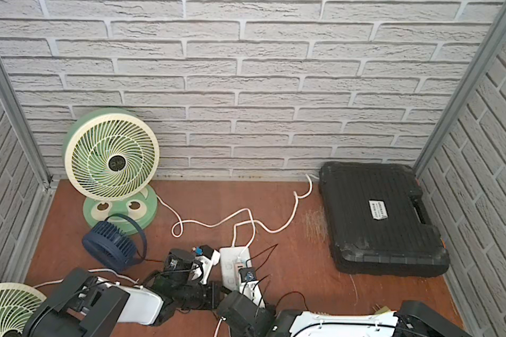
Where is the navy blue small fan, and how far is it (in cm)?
(109, 246), 92.3 cm
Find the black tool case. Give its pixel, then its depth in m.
(379, 222), 1.043 m
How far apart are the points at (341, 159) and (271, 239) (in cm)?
36.5
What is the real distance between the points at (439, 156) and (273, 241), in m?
0.560
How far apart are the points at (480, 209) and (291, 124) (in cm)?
52.8
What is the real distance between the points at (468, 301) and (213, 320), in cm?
67.4
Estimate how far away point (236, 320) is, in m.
0.700
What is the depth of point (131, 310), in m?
0.621
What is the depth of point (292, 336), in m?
0.613
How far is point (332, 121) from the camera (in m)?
1.101
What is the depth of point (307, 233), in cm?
110.0
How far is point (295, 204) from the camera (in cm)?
111.7
